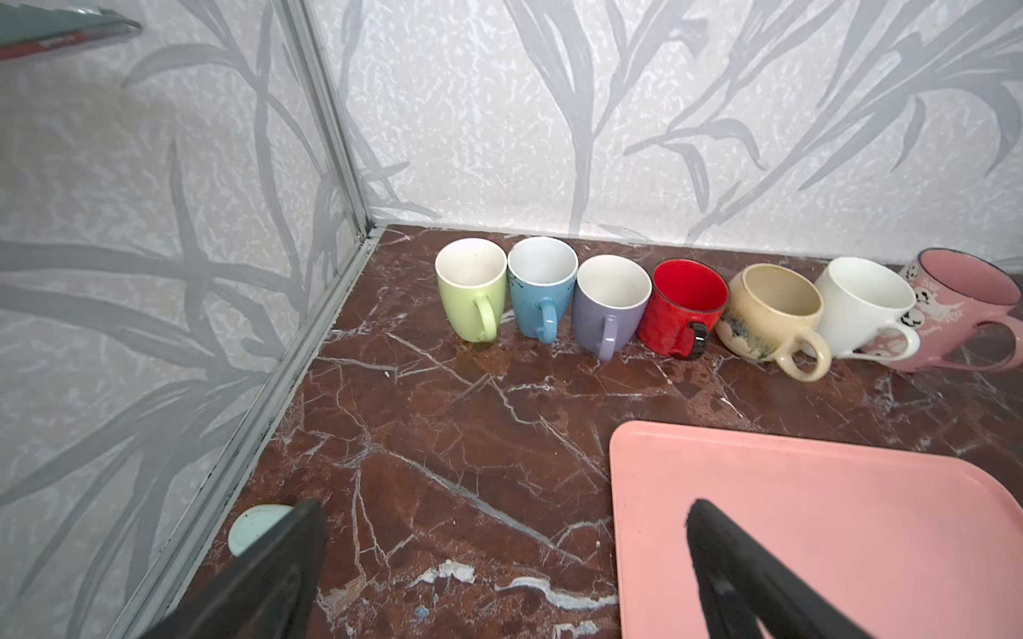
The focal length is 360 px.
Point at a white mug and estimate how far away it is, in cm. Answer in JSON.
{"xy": [868, 287], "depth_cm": 42.3}
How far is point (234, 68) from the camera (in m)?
0.395
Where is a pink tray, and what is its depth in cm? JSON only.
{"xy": [896, 529], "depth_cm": 33.0}
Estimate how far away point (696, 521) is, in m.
0.091
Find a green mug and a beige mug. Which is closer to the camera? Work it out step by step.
Green mug: at (470, 264), depth ~ 45.0 cm
Beige mug: at (769, 322), depth ~ 39.4 cm
Depths: 39.4 < 45.0
Answer: beige mug
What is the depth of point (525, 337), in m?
0.474
